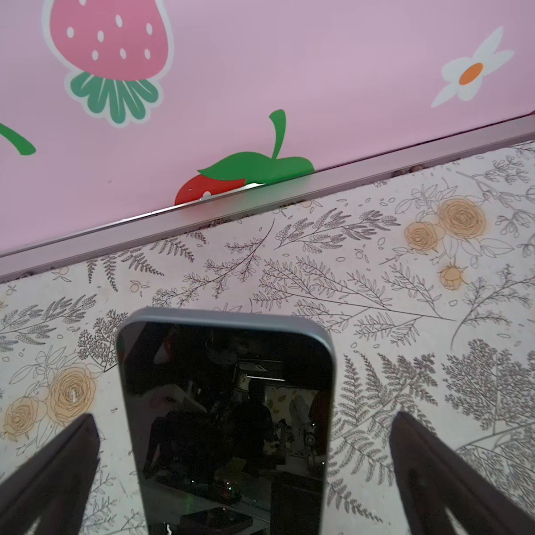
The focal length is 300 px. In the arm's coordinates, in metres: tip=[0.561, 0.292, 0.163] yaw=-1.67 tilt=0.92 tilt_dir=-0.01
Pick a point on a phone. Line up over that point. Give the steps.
Phone: pixel (229, 380)
Spot straight below the gripper: (241, 430)
Gap right in the image: about -0.002 m
Gap up in the image: about 0.014 m
Image right, in the arm's axes = (cos(yaw), sin(yaw)) = (cos(-1.67), sin(-1.67)) = (-0.099, -0.995)
Image up, in the arm's axes = (-sin(yaw), cos(yaw)) = (0.995, -0.099)
Move = gap right * image right + gap up * image up = -0.002 * (-0.099, -0.995) + 0.014 * (0.995, -0.099) = (0.014, 0.001) m
New position = tip + move = (0.561, 0.292) + (0.014, 0.001) = (0.575, 0.293) m
Length of the move = sqrt(0.014^2 + 0.001^2) = 0.014 m
Lined up before moving (within 0.02 m)? 0.014 < 0.02, so yes
